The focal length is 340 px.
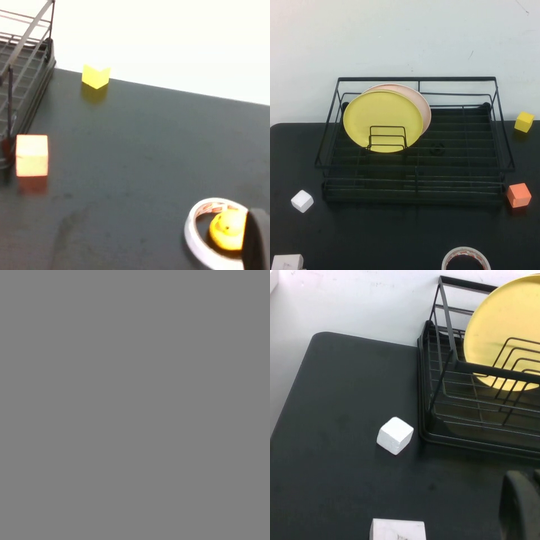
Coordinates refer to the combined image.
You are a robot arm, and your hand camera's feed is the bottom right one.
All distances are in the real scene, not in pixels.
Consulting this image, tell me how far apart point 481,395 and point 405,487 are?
0.776ft

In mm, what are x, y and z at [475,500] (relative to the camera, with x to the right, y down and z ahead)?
(89, 120, 431)

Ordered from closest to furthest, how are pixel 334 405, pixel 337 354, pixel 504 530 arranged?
pixel 504 530, pixel 334 405, pixel 337 354

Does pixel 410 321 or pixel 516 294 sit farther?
pixel 410 321

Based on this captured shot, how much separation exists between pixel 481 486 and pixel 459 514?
0.192ft

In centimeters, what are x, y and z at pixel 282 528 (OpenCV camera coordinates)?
(-12.6, 12.7, 34.7)

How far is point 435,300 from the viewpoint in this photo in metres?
0.645

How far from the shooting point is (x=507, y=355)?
576mm

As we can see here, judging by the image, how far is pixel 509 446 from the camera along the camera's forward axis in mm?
499

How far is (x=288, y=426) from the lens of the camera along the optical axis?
45.8cm

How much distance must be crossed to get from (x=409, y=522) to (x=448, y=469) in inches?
4.84

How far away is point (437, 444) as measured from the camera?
0.494m

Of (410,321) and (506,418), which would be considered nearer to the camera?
(506,418)

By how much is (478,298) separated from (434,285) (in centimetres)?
9.0

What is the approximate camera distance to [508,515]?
0.105m

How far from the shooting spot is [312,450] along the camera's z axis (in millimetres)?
435

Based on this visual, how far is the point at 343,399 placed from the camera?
20.73 inches
